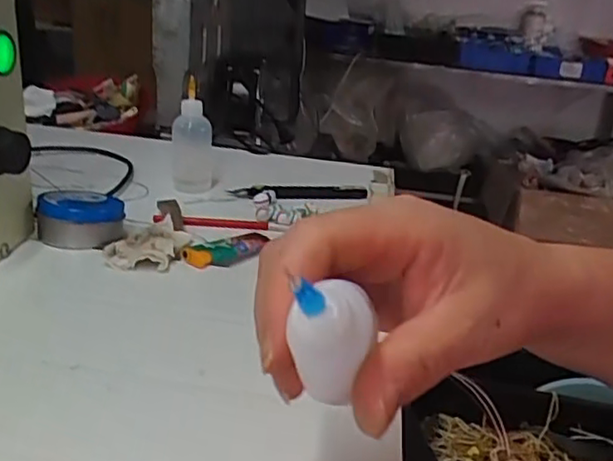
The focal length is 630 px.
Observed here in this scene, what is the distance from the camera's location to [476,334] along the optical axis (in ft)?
0.69

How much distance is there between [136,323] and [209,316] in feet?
0.15

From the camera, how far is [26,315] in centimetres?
38.6

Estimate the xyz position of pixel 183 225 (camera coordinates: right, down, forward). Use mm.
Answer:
(-104, -4, 529)

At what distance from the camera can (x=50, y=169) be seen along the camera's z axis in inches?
24.20

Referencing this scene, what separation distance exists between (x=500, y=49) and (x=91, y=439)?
1.78m

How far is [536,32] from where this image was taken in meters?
2.21

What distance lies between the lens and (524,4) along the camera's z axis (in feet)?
7.25

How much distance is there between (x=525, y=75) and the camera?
79.36 inches

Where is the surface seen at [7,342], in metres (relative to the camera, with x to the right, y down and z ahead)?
(-0.173, 0.065, 0.362)

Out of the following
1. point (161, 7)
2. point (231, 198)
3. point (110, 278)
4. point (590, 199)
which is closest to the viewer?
point (110, 278)

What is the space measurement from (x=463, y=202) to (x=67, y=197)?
2.06 metres

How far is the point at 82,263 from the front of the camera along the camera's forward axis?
0.45 meters

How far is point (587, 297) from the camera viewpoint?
0.26m

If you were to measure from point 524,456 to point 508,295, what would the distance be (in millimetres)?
537

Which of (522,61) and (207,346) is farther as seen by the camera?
(522,61)

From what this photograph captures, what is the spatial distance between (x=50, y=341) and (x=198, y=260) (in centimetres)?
12.5

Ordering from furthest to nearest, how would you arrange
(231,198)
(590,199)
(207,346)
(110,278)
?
(590,199) → (231,198) → (110,278) → (207,346)

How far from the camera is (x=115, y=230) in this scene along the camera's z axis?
0.48 meters

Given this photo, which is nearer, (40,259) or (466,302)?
(466,302)

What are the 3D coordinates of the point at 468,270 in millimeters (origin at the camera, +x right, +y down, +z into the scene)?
(56, 14, 217)

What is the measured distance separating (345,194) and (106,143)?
0.27 metres

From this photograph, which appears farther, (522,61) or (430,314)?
(522,61)
